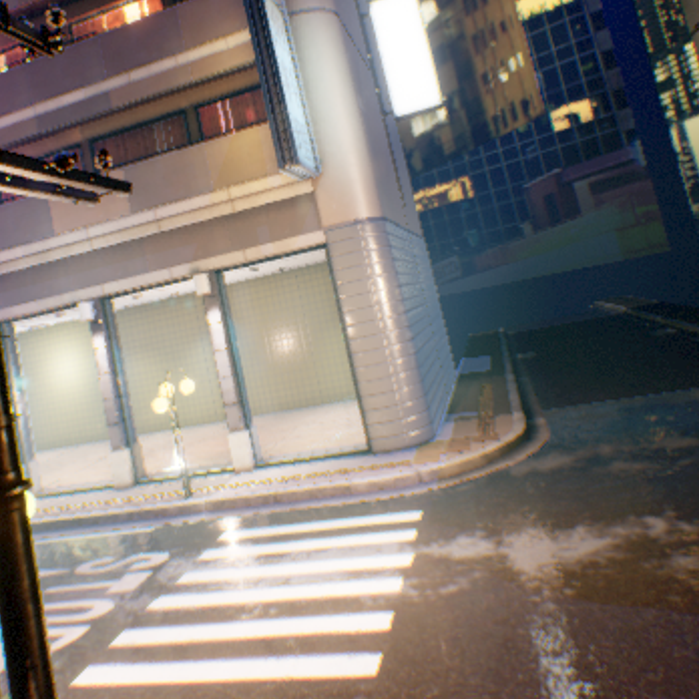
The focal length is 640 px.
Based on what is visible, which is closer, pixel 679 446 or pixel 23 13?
pixel 679 446

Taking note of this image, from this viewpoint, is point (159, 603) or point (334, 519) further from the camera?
point (334, 519)

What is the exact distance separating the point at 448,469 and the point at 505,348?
50.8ft

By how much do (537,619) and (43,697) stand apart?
4628 millimetres

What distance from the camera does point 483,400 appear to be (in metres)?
16.3

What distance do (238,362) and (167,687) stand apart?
25.9ft

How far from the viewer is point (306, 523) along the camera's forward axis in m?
10.5

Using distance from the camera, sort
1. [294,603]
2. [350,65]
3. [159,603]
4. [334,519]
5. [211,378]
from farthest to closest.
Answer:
[211,378], [350,65], [334,519], [159,603], [294,603]

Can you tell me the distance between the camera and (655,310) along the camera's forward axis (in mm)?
29074

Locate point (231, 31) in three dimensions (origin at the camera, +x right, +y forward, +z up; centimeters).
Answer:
(-245, 1241, 669)

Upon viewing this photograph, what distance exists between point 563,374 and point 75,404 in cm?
1631

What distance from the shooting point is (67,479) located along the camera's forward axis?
55.2 feet

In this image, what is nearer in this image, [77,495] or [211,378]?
[77,495]

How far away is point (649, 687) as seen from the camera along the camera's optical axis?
5.42m

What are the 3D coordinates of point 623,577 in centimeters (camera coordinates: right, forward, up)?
(262, 711, -213)

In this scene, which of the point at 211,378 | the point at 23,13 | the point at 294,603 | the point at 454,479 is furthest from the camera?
the point at 211,378

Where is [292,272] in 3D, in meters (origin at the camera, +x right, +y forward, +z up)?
(-1.91, 20.67, 2.60)

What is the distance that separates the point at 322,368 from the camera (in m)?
20.8

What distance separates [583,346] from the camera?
24.0m

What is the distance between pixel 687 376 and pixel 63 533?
1374cm

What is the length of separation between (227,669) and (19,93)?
13118mm

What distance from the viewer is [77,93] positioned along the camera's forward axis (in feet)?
43.6

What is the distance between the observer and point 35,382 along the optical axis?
75.9ft
